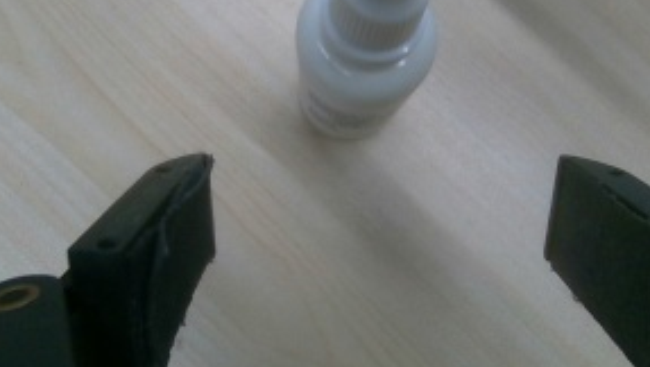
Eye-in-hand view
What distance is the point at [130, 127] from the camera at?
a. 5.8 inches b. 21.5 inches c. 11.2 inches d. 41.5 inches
a.
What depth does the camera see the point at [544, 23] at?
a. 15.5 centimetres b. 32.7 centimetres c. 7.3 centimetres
a.
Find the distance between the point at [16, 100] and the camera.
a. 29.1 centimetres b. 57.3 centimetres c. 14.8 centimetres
c.
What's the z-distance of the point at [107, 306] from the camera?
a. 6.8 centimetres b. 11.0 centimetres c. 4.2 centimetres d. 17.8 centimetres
a.
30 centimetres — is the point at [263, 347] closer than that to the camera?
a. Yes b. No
a.
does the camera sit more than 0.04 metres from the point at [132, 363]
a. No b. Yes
b.
